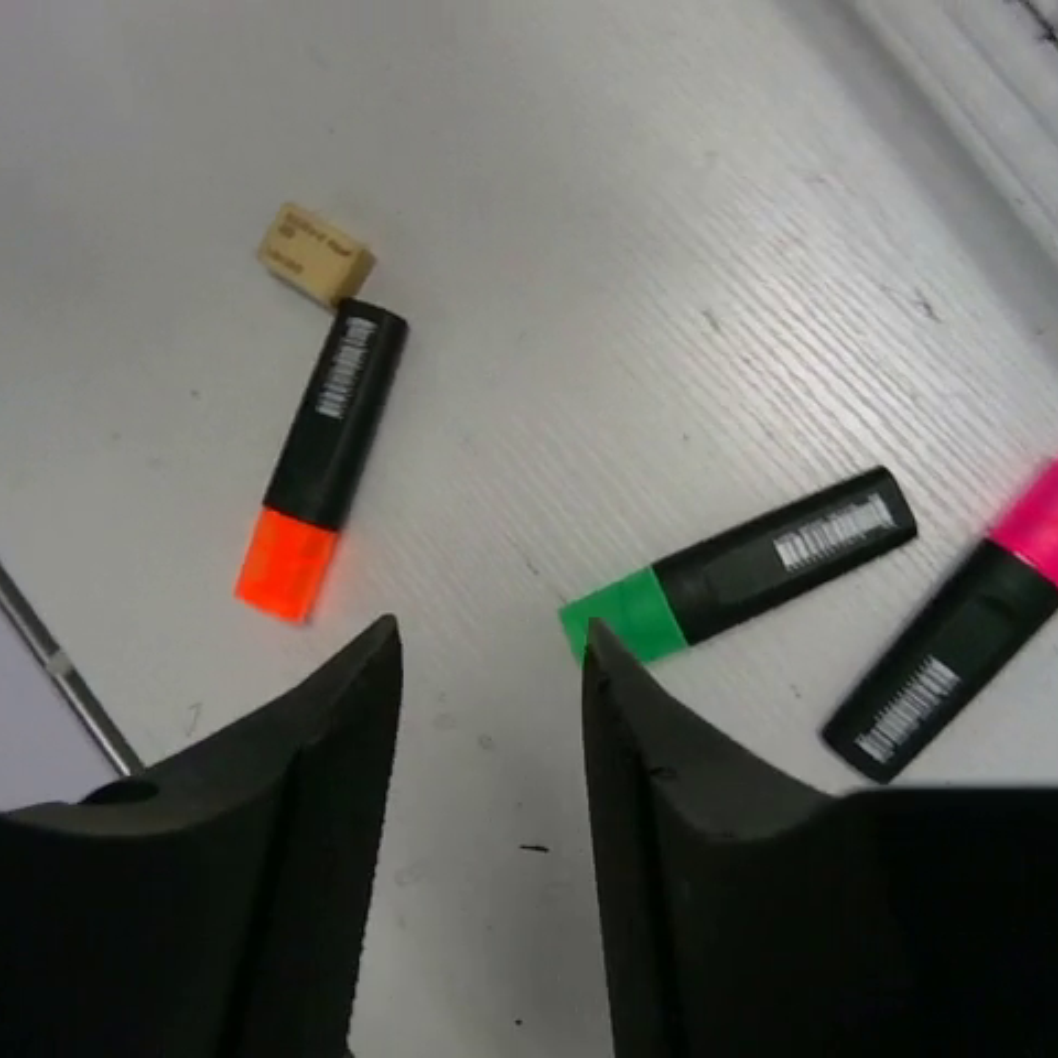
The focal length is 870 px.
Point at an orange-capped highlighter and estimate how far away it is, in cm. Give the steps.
Position in the image: (309, 497)
Opposite edges: (267, 610), (378, 308)
Apparent size = sqrt((378 - 267)**2 + (610 - 308)**2) = 322 px
True size ~ 10.4 cm
Distance from the camera = focal length * true size / apparent size = 870 * 10.4 / 322 = 28.1 cm
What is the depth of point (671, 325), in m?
0.266
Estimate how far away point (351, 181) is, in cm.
28.9
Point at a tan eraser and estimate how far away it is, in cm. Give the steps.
Position in the image: (303, 252)
Opposite edges: (269, 229), (360, 286)
Apparent size = sqrt((360 - 269)**2 + (286 - 229)**2) = 107 px
True size ~ 3.6 cm
Distance from the camera = focal length * true size / apparent size = 870 * 3.6 / 107 = 29.3 cm
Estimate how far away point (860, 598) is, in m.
0.254
